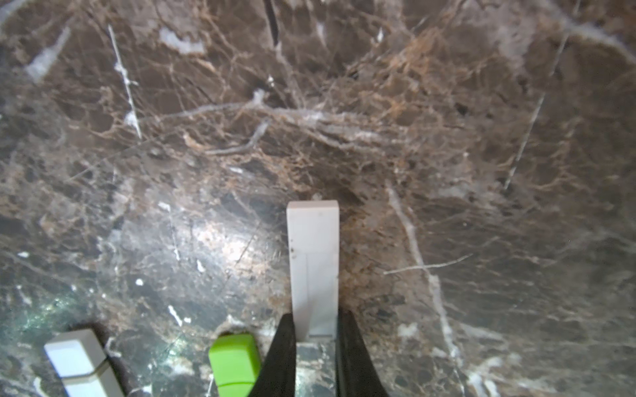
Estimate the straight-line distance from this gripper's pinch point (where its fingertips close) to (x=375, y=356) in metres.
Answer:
0.032

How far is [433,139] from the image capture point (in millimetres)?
80

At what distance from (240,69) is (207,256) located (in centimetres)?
6.9

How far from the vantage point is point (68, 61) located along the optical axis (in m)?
0.079

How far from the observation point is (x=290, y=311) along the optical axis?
9.7cm

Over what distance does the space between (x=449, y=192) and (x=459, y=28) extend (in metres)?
0.051

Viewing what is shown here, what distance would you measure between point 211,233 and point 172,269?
0.98 inches

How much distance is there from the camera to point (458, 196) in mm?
84

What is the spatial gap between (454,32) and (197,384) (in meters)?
0.175

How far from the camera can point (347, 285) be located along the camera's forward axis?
0.307 feet

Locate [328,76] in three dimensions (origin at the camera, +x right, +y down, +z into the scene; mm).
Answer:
(4, -39, 77)

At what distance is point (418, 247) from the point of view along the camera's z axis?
3.50 inches

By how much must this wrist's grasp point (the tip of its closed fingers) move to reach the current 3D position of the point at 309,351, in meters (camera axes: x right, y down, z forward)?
(-0.004, 0.015, 0.007)

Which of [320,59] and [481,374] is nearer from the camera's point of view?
[320,59]

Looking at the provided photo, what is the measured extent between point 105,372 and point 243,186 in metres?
0.110

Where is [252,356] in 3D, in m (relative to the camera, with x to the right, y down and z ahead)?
(-0.028, 0.065, 0.097)

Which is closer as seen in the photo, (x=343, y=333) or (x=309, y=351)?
(x=343, y=333)

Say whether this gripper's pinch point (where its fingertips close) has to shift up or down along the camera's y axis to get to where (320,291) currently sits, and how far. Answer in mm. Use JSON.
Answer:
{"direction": "up", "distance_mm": 18}

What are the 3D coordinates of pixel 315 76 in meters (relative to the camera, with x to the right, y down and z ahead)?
(0.000, -0.039, 0.077)

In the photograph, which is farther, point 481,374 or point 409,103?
point 481,374

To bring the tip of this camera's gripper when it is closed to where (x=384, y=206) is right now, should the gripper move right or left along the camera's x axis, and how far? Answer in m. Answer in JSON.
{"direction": "right", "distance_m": 0.026}

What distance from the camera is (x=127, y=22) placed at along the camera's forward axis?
75mm

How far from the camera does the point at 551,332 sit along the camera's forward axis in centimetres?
9.5

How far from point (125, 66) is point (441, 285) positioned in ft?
0.468

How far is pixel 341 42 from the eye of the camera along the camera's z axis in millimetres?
74
